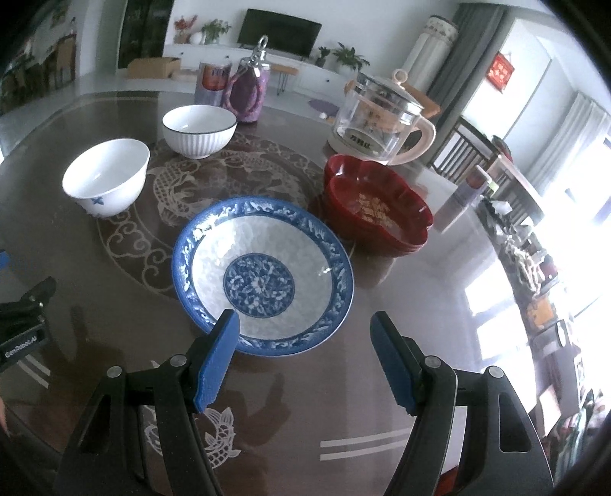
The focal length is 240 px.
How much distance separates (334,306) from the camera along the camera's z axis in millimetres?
192

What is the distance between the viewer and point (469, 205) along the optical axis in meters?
0.565

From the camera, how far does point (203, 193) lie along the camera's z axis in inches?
10.89

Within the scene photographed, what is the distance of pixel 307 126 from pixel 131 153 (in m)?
0.406

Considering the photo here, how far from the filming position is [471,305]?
32.2 centimetres

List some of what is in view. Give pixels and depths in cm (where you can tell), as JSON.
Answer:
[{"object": "purple flask", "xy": [248, 92], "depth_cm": 35.6}, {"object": "ribbed white bowl", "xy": [199, 132]}, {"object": "glass kettle", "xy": [378, 122]}, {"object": "blue-patterned plate", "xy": [264, 281], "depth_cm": 22.2}, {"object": "bottle", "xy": [462, 198], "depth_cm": 56.1}, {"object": "can", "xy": [212, 84], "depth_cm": 33.8}]

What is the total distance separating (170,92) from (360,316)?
670 mm

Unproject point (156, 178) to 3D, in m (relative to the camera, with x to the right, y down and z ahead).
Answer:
(-0.198, -0.100, 0.264)

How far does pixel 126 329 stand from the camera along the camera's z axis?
0.156 meters

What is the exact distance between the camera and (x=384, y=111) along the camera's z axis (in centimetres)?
35.8

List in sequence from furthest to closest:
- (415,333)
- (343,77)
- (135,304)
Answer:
(343,77), (415,333), (135,304)

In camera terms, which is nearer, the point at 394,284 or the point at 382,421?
the point at 382,421

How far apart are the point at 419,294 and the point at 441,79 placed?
2.751 meters

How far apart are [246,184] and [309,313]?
0.203m

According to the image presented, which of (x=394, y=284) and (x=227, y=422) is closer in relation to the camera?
(x=227, y=422)

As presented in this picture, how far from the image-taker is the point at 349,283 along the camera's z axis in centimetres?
20.4

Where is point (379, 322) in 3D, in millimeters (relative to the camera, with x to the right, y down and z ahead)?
(36, 33, 102)

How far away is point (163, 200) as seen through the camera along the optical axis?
9.80 inches
